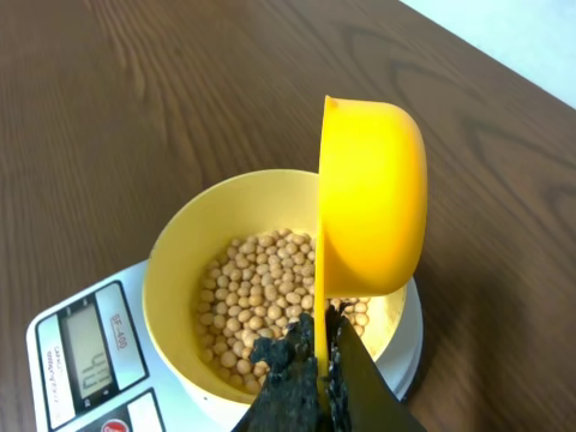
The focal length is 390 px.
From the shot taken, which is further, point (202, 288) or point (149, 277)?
point (202, 288)

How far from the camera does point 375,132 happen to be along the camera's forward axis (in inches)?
4.27

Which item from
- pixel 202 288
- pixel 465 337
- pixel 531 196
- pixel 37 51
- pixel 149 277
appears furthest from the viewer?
pixel 37 51

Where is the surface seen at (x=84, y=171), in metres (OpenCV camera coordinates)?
(-0.173, -0.039, 0.341)

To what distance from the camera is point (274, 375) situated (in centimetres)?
6.8

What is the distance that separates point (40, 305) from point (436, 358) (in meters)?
0.26

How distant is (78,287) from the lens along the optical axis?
0.27 meters

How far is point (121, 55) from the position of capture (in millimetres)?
446

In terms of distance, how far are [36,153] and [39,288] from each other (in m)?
0.14

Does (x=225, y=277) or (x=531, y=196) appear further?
(x=531, y=196)

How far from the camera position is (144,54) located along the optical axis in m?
0.45

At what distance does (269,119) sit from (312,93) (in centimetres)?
5.7

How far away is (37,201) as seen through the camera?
1.059ft

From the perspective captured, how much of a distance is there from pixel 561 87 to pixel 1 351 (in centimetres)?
50.2

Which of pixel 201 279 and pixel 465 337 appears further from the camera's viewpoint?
pixel 465 337

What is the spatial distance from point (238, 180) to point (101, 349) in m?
0.12

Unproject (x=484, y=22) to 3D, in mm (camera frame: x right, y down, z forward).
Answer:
(212, -209, 406)

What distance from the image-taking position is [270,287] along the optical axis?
0.692 feet

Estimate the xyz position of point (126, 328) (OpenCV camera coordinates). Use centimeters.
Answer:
(-9.4, 6.5, 23.1)

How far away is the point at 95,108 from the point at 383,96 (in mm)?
285

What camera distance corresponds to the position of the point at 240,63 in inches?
16.81

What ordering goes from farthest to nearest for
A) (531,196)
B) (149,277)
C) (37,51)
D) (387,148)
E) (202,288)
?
1. (37,51)
2. (531,196)
3. (202,288)
4. (149,277)
5. (387,148)

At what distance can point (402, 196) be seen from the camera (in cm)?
10.3
